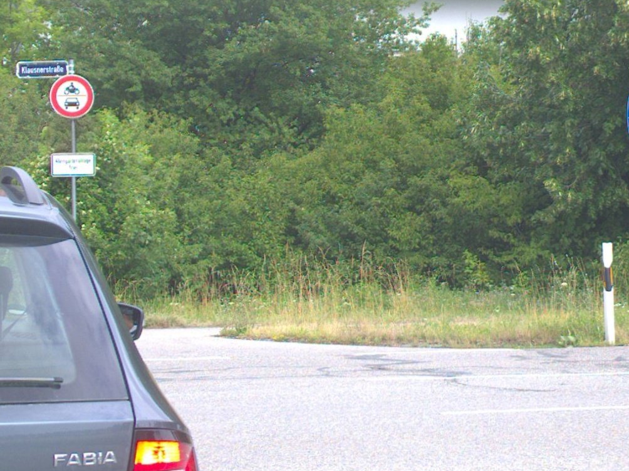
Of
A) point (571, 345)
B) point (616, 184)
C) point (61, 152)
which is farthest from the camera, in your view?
point (61, 152)

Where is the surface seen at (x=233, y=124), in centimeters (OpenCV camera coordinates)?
(-136, -184, 3586)

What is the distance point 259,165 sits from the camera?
3536cm

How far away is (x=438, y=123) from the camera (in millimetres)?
33726

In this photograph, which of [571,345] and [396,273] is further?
[396,273]

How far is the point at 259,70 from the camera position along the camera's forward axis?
37096 millimetres

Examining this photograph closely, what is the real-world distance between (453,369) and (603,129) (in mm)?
12633

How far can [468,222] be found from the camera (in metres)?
31.7

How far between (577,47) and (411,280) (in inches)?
207

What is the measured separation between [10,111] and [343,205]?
6012 mm

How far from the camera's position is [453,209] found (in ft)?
105

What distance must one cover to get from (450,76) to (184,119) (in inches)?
182

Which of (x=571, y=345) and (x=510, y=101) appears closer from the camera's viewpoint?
(x=571, y=345)

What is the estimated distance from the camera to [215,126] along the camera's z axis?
36.9 metres

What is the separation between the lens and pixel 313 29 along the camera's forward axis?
114 feet

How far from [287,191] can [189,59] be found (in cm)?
492

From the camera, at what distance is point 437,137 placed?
32.8 meters

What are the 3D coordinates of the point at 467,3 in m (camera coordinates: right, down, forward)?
(3.32, -5.03, 46.59)

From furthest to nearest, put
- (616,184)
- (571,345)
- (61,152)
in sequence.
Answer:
(61,152) > (616,184) > (571,345)

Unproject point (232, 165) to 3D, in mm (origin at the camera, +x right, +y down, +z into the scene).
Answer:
(-1331, -1136, 34947)

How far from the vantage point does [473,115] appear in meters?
35.3

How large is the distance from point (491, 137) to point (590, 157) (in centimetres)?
358
